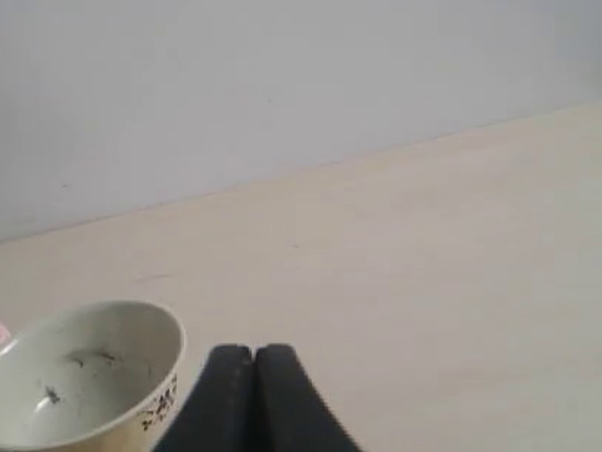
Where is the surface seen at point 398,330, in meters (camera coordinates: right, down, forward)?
(0.062, 0.067, 0.477)

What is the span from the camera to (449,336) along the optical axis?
465mm

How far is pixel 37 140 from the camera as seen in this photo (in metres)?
0.674

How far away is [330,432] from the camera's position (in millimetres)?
89

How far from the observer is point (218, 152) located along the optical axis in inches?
28.01

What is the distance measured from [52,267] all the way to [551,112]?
0.514 metres

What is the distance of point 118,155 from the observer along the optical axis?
27.39 inches

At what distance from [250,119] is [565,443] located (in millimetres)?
426

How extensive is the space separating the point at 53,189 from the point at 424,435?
0.459 metres

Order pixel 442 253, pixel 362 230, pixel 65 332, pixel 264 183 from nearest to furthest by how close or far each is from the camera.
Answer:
pixel 65 332 → pixel 442 253 → pixel 362 230 → pixel 264 183

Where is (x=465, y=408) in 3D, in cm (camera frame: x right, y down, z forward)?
(8.9, 9.8, 40.7)

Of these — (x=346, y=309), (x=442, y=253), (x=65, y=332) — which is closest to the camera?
(x=65, y=332)

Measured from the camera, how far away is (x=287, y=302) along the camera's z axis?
528mm

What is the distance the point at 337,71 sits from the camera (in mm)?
693

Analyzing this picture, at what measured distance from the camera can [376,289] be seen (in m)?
0.524

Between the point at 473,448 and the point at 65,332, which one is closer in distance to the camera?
the point at 473,448

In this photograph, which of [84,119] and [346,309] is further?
[84,119]

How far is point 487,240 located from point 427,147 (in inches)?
7.65

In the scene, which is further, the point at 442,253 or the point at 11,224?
the point at 11,224

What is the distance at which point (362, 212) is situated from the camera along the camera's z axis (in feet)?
2.076

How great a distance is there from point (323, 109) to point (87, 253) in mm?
264

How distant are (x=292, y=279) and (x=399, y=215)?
4.66 inches

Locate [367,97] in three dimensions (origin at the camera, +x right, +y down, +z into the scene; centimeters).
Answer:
(6.5, -12.5, 71.2)
